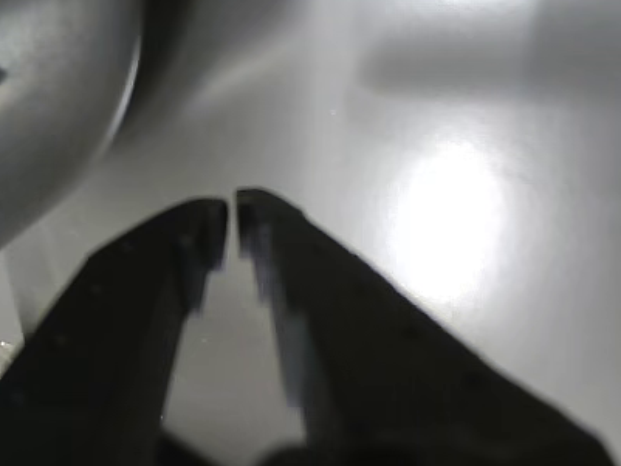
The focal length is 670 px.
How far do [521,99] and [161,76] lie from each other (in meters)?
0.093

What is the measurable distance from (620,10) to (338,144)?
0.073 metres

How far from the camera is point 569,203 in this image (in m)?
0.129

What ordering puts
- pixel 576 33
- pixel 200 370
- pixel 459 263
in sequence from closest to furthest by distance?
pixel 576 33, pixel 459 263, pixel 200 370

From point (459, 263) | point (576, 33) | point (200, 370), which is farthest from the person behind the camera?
point (200, 370)

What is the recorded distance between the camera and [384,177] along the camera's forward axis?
0.496 ft

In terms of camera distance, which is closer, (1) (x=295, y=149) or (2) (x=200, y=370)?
(1) (x=295, y=149)

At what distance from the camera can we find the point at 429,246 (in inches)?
6.09

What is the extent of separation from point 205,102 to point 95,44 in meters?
0.042

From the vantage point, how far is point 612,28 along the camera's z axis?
106 millimetres

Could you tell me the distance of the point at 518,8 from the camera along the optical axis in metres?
0.114

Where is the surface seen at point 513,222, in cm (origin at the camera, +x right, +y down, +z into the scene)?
(4.4, -0.3, 13.9)

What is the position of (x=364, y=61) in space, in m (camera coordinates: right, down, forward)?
(0.012, -0.036, 0.137)

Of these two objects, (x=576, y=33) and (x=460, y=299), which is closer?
(x=576, y=33)

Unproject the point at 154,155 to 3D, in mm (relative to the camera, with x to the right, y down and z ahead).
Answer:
(-45, -22, 188)

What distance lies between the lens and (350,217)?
0.532 ft

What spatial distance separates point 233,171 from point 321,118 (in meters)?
0.034

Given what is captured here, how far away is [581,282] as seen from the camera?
137mm

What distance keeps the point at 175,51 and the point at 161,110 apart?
20mm

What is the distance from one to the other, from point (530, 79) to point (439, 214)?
0.041 m

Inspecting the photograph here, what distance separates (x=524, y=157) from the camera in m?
0.130

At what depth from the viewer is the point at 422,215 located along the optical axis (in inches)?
5.96
